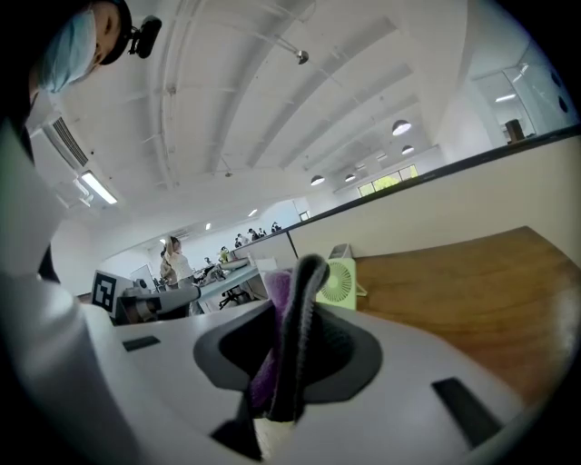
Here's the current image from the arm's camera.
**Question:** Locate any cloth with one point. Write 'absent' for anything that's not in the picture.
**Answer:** 282,291

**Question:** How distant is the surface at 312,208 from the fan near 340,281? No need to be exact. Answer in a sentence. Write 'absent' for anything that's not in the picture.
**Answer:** I get 5.6 m.

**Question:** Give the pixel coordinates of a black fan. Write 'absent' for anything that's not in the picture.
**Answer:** absent

